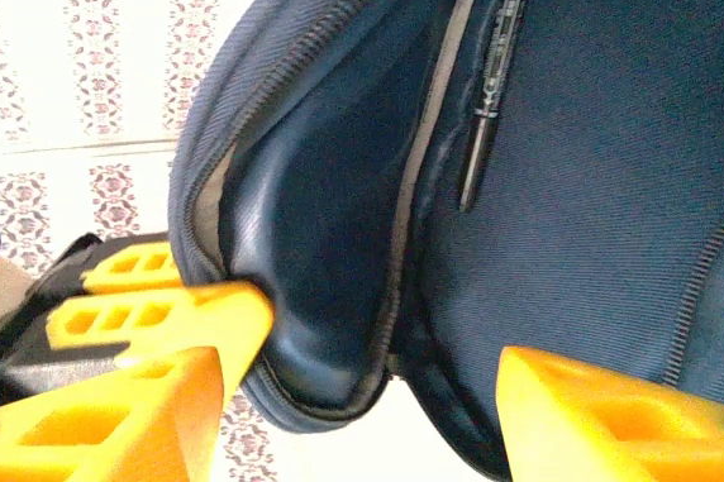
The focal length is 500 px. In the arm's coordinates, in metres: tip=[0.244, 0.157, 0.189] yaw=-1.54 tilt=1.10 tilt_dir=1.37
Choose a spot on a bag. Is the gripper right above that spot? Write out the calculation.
Bag: pixel (605, 248)
Where the gripper would land: (698, 261)
Error right in the picture ~ -0.028 m
Error up in the picture ~ -0.006 m (measured in the arm's xy plane; from this camera angle, the point appears above the landing spot)
Picture right, in the arm's axes = (cos(yaw), sin(yaw)) = (cos(-1.54), sin(-1.54)) = (0.031, -1.000)
Picture up, in the arm's axes = (-sin(yaw), cos(yaw)) = (1.000, 0.031)
Move = error right * picture right + error up * picture up = -0.028 * (0.031, -1.000) + (-0.006) * (1.000, 0.031) = (-0.007, 0.028) m
Goal = tip + move = (0.244, 0.157) + (-0.007, 0.028) = (0.237, 0.185) m
Distance to move = sqrt((-0.007)**2 + 0.028**2) = 0.029 m
Lined up (within 0.02 m)? 0.029 >= 0.02, so no
